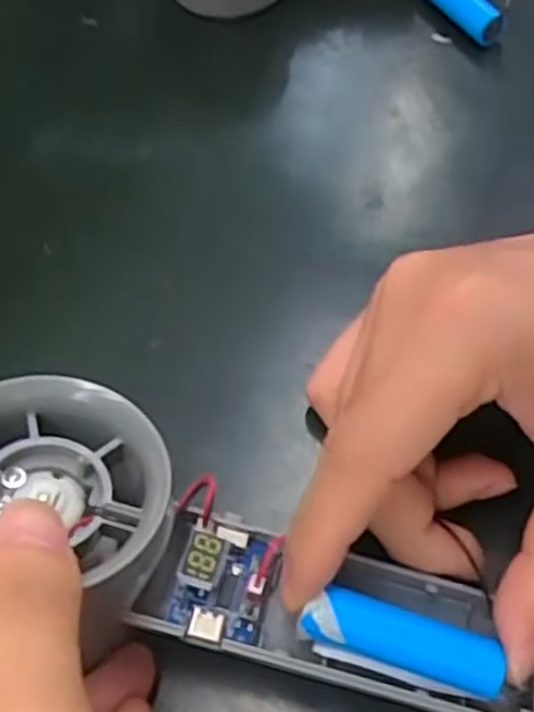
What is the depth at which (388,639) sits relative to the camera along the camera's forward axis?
0.646 feet

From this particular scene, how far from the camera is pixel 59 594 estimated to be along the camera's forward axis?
15.8cm

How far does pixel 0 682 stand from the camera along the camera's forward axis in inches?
5.29

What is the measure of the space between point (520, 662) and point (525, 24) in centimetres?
66.0

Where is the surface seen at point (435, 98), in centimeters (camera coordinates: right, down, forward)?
(6.8, -10.3, 32.9)

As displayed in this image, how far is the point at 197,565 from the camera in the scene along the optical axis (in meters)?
0.197

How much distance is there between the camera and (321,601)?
196mm

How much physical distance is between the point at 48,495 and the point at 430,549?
100mm

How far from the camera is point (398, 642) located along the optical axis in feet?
0.645

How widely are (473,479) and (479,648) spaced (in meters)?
0.047

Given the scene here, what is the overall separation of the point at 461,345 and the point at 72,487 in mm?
99

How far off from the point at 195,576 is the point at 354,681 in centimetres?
4.6

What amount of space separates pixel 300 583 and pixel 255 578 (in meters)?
0.013

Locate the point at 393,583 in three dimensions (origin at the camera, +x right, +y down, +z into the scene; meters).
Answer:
(0.034, 0.061, 0.217)

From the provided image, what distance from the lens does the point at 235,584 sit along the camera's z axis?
8.15 inches

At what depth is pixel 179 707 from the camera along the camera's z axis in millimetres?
214

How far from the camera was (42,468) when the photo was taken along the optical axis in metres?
0.203

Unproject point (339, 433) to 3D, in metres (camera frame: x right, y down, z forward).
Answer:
(0.017, 0.018, 0.193)
